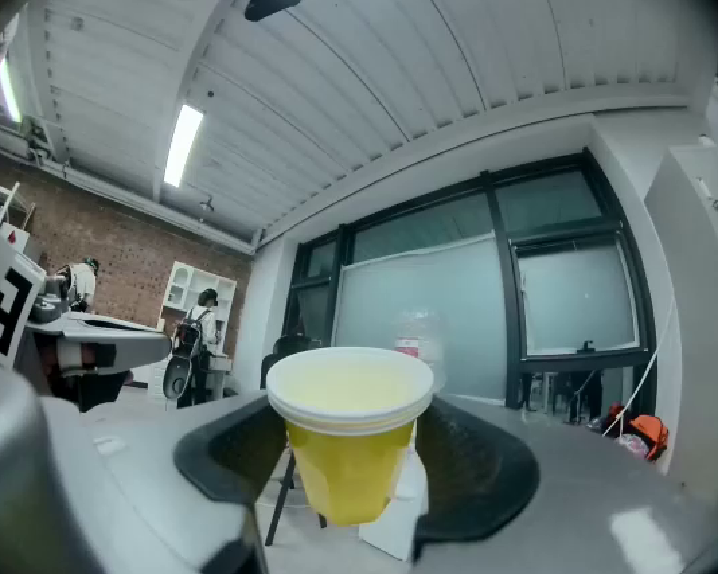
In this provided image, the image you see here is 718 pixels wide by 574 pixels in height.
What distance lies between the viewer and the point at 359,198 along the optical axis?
2.066 m

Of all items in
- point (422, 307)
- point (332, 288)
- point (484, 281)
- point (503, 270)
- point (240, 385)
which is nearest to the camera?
point (503, 270)

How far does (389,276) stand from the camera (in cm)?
193.3

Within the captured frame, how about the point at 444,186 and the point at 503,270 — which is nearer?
the point at 503,270

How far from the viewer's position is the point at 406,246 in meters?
2.018

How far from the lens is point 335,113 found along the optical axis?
140.4 centimetres

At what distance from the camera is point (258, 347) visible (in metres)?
2.464

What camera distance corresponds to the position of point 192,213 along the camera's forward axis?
2.670 m

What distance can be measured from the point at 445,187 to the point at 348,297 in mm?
1486

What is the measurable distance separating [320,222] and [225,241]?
66.94 inches

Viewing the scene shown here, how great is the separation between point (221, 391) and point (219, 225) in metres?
2.748

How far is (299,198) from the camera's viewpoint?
2.487 metres

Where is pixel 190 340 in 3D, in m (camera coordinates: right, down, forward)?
(-1.814, 0.575, 1.744)

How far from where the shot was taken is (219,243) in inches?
119.62

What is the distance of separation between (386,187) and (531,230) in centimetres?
131.6

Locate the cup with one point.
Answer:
[350, 452]

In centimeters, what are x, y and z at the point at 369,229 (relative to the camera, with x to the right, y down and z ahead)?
(12.6, -71.1, 243.8)

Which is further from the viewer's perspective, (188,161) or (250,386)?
(250,386)
